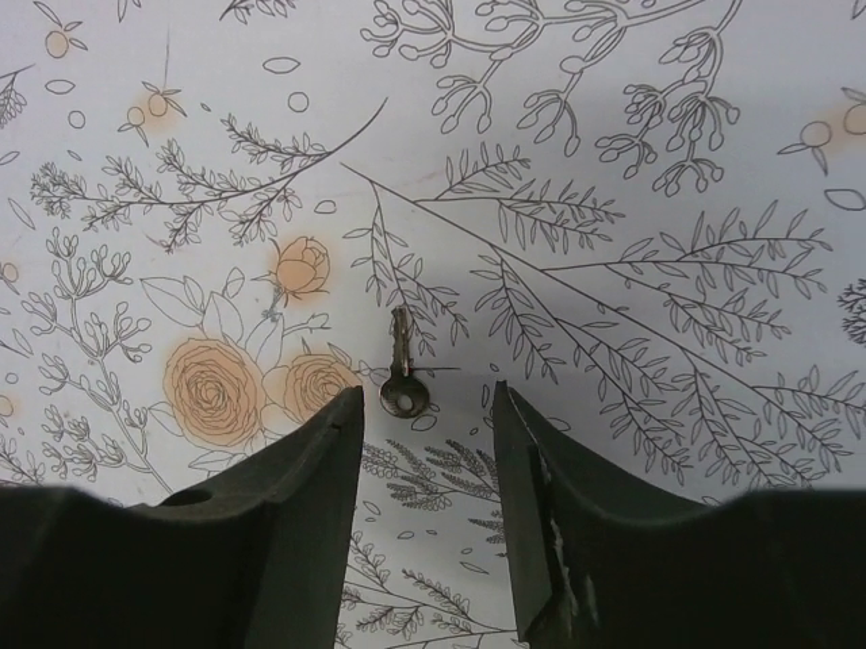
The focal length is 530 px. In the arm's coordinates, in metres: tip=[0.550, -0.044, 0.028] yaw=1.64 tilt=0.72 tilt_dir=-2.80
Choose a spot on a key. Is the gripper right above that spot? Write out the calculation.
Key: pixel (402, 380)
Going straight down, the gripper lands at: (437, 388)
Gap right in the image ≈ -0.010 m
Gap up in the image ≈ 0.002 m
Image right, in the arm's axes = (cos(yaw), sin(yaw)) = (cos(1.64), sin(1.64)) = (-0.069, 0.998)
Image up, in the arm's axes = (-sin(yaw), cos(yaw)) = (-0.998, -0.069)
Move = gap right * image right + gap up * image up = -0.010 * (-0.069, 0.998) + 0.002 * (-0.998, -0.069) = (-0.001, -0.010) m
Target = tip + move = (0.550, -0.044) + (-0.001, -0.010) = (0.549, -0.054) m
Length of the move = sqrt((-0.001)^2 + (-0.010)^2) = 0.010 m
Lined up (within 0.02 m)? 0.010 < 0.02, so yes
